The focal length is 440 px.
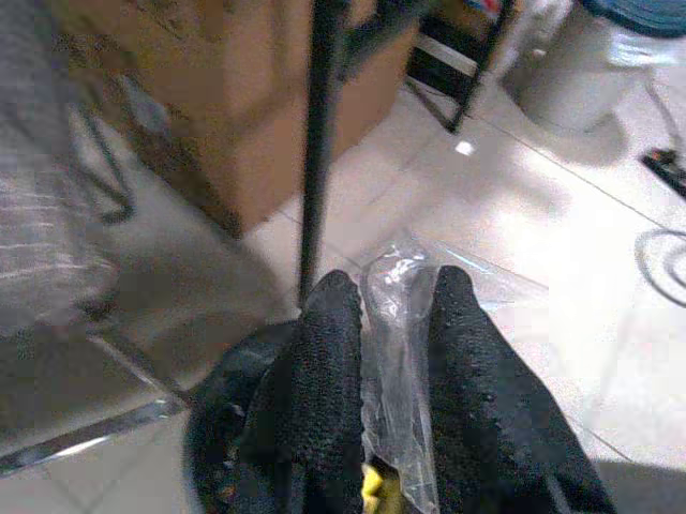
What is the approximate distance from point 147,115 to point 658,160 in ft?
3.665

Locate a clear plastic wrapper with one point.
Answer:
(399,353)

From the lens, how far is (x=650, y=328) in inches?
33.24

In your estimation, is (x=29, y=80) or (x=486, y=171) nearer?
(x=29, y=80)

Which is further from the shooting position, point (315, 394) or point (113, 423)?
point (113, 423)

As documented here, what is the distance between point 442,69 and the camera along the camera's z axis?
3.355 ft

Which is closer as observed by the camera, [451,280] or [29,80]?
[451,280]

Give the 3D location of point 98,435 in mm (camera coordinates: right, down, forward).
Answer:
(-339, 244, 592)

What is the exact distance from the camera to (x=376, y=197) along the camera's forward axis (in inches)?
33.87

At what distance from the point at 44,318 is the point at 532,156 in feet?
3.154

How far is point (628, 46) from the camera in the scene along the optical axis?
859 mm

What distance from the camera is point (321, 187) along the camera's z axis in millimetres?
483

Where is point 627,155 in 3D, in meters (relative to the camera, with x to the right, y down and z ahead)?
(0.650, -0.232, 1.022)

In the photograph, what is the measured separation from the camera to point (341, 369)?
0.066 meters

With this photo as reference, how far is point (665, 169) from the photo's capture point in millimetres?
1036

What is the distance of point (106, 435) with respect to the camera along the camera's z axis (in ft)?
1.942

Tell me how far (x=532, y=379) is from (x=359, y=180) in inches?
32.45

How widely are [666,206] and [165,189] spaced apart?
42.11 inches
